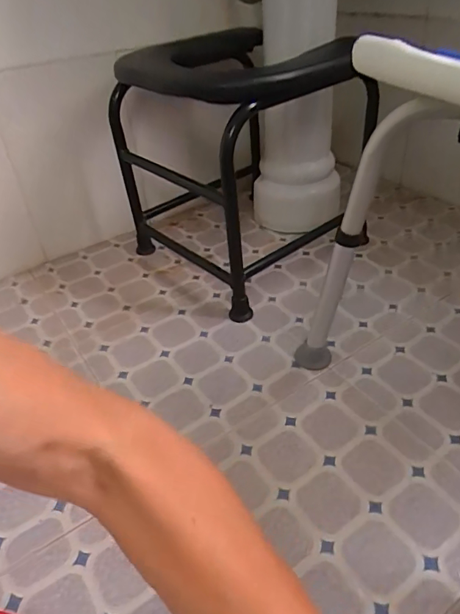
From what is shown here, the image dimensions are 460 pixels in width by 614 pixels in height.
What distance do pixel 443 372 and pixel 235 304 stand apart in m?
0.338

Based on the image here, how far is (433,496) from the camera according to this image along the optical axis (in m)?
0.526

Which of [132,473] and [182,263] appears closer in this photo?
[132,473]

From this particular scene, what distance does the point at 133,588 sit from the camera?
1.567 ft

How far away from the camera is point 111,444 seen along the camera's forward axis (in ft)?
0.830

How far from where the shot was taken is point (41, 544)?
52.3 cm

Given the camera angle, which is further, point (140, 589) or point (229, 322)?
point (229, 322)

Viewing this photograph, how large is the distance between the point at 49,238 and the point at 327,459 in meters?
0.883

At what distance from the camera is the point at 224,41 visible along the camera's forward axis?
74.3cm

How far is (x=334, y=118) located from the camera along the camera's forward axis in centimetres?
85.5

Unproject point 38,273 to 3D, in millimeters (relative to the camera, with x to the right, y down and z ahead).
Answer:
(-416, -72, 985)

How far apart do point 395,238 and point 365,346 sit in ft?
1.013

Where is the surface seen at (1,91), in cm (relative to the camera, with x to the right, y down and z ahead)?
(-48.4, -45.5, 96.2)

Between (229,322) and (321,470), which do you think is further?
(229,322)

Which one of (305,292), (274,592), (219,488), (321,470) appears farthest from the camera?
(305,292)

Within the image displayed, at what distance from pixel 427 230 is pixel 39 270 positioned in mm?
822

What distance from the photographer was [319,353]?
0.680m

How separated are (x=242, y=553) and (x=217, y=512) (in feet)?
0.083

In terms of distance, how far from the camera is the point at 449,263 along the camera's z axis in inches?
33.07

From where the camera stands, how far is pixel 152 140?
112.4 centimetres

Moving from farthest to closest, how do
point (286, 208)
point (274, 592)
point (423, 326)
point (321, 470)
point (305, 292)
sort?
point (286, 208) > point (305, 292) > point (423, 326) > point (321, 470) > point (274, 592)

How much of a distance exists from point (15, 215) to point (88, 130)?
0.243 meters

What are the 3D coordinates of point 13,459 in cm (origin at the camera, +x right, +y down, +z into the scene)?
(-10.5, 7.4, 22.1)
